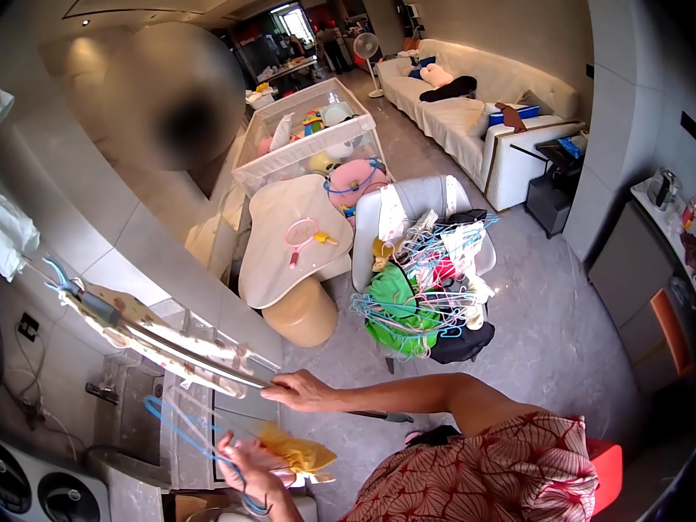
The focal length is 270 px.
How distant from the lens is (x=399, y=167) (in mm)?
2267

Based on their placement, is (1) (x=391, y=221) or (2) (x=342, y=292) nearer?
(1) (x=391, y=221)

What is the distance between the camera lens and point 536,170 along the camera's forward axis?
1.39 m

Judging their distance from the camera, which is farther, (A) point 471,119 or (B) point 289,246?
(A) point 471,119

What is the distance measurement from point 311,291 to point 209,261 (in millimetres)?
651

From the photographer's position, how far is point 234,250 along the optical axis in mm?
1733

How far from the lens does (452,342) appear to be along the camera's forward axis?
893mm

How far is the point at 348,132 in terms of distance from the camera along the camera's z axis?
6.204 feet

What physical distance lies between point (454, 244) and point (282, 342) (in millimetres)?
1196

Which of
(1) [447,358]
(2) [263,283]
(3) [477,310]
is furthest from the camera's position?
(2) [263,283]

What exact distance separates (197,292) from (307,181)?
1.15 m

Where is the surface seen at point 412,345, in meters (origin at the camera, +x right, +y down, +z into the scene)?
(0.226, 0.292, 0.887)

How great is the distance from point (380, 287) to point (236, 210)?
1628mm

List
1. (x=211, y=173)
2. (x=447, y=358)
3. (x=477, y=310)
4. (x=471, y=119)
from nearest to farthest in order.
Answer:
(x=477, y=310), (x=447, y=358), (x=471, y=119), (x=211, y=173)

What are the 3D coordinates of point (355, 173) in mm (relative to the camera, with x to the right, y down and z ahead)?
(47, -532, 1572)

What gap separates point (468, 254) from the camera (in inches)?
36.21

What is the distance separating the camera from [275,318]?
1377 mm

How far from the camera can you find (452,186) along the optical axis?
37.24 inches

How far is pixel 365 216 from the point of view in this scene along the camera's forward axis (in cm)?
103.7

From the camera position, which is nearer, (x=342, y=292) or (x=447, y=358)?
(x=447, y=358)

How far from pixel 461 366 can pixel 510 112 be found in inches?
57.56

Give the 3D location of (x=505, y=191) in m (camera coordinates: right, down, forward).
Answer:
(1.021, -0.445, 1.474)

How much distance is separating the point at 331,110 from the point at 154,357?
2478 mm
